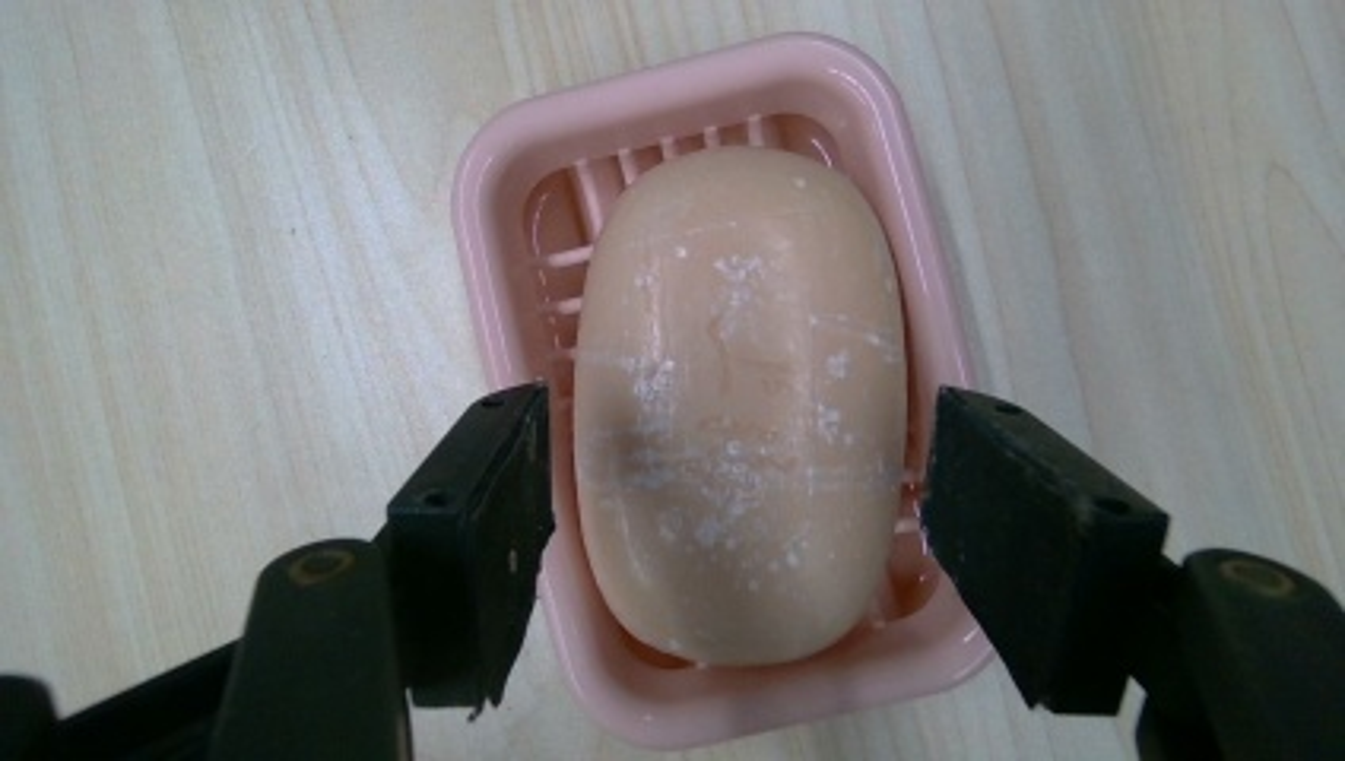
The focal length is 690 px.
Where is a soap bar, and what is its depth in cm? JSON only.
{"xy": [740, 353], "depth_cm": 11.3}
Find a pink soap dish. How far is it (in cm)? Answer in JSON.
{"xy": [791, 93], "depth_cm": 12.7}
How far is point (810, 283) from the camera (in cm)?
11.3
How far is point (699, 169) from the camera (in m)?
0.118
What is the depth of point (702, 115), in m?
0.128
